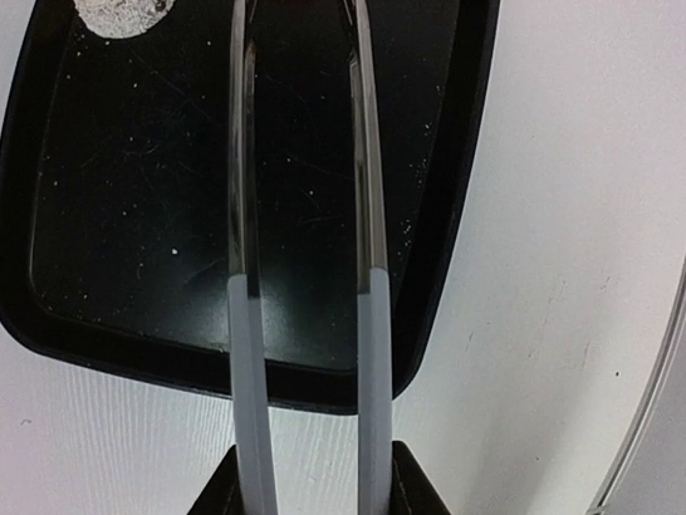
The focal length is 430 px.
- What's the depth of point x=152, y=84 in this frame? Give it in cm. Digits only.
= 19.7
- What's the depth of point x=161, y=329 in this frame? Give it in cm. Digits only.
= 22.1
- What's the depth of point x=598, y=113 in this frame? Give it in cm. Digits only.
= 24.4
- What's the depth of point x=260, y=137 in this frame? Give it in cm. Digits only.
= 21.2
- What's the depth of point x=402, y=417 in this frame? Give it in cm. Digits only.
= 25.7
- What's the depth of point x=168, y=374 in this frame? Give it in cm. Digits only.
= 20.6
